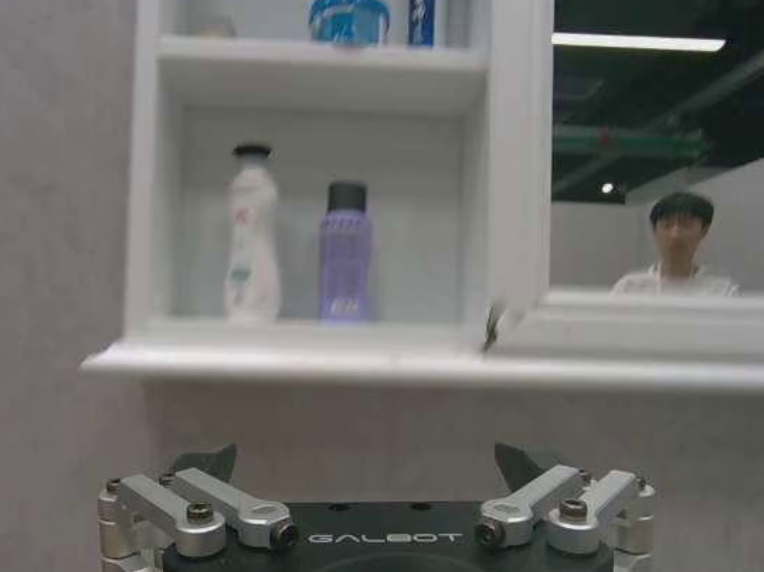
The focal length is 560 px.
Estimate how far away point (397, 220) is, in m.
0.536
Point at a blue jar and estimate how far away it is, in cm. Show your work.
Location: (346, 17)
Edge pixels: (311, 17), (389, 17)
Size in the image = 389 − 311 = 78 px
Physical size ≈ 6.3 cm
Distance from the camera = focal length × physical size ÷ size in the image = 560 × 6.3 ÷ 78 = 45.2 cm
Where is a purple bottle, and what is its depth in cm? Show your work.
Location: (346, 234)
Edge pixels: (320, 251), (370, 252)
Size in the image = √((370 − 320)² + (252 − 251)²) = 50 px
Physical size ≈ 4.2 cm
Distance from the camera = focal length × physical size ÷ size in the image = 560 × 4.2 ÷ 50 = 47.0 cm
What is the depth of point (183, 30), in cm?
50.4
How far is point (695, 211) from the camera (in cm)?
52.7
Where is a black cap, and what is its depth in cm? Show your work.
Location: (346, 194)
Edge pixels: (328, 195), (366, 197)
Size in the image = √((366 − 328)² + (197 − 195)²) = 38 px
Physical size ≈ 3.3 cm
Distance from the camera = focal length × physical size ÷ size in the image = 560 × 3.3 ÷ 38 = 48.6 cm
